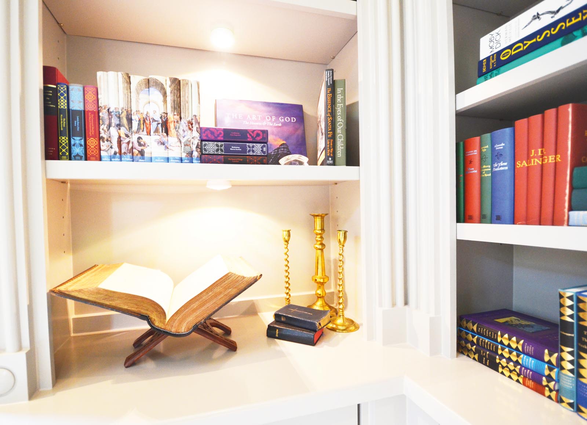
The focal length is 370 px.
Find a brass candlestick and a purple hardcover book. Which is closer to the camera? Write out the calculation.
Brass candlestick: pixel (320, 266), depth ≈ 105.8 cm
Purple hardcover book: pixel (516, 333), depth ≈ 72.5 cm
Compare the depths: 72.5 < 105.8
Answer: purple hardcover book
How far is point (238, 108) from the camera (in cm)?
104.7
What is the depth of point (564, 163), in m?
0.618
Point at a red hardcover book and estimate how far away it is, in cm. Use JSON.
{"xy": [548, 167], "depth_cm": 64.2}
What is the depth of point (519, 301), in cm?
91.8
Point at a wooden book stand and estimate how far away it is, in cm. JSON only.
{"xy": [199, 330], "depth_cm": 83.3}
